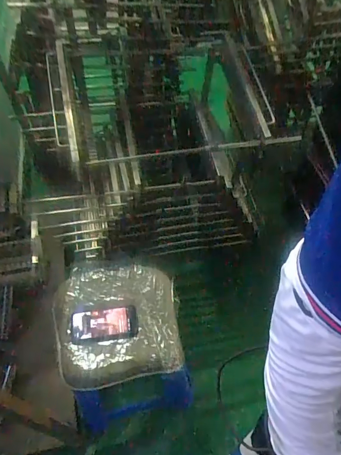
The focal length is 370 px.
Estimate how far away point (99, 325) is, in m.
0.926
